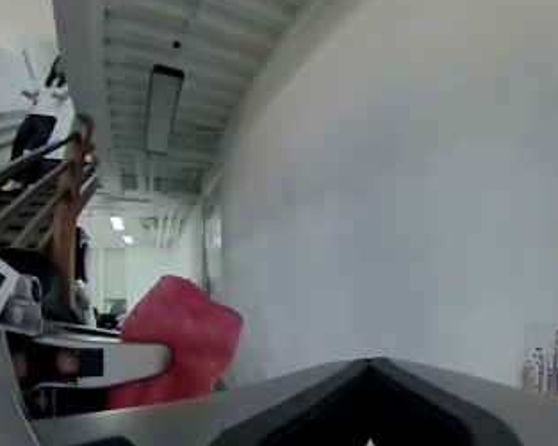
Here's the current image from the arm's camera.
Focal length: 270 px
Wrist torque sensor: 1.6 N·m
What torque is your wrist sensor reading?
1.6 N·m
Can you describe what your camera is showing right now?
I see an indoor space with a large plain wall, a soft-looking object near a gripper at the lower left, and a person standing on a staircase in the upper left.
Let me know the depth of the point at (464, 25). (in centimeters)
About 45.9cm
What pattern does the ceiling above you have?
The ceiling has a ribbed pattern of parallel ridges.
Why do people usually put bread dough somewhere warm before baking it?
Warmth helps the yeast work so the dough rises.
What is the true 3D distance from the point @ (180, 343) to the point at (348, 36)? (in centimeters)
About 113.3cm
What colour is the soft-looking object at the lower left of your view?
It is a pinkish red.
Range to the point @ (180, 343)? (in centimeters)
About 22.7cm
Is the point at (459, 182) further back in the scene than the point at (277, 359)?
No
